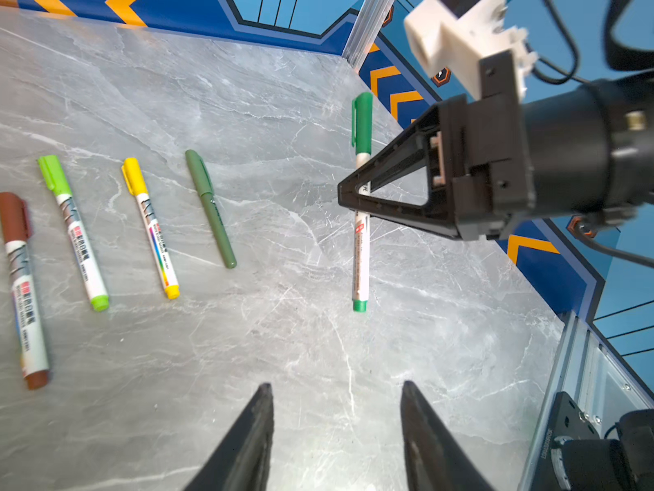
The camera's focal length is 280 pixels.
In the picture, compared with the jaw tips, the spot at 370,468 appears lower.
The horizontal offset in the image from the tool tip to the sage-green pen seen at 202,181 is 0.15 metres to the left.
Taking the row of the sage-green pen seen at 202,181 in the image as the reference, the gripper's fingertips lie below it.
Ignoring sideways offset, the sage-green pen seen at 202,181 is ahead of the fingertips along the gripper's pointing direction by 0.22 metres.
